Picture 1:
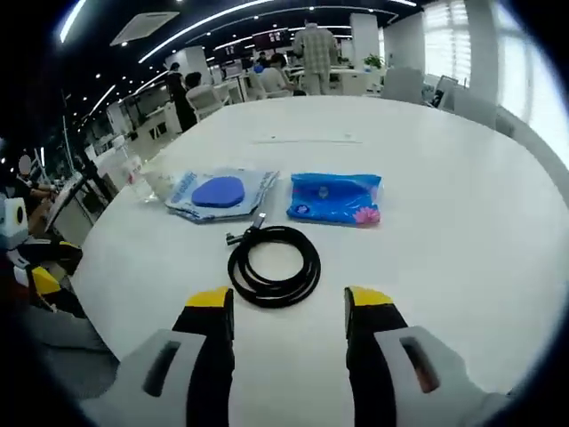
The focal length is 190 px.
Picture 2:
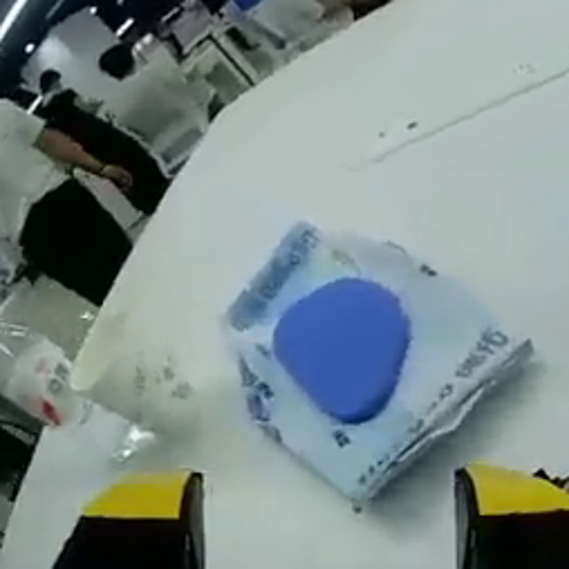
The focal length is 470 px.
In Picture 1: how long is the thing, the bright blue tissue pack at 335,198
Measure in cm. 12.7
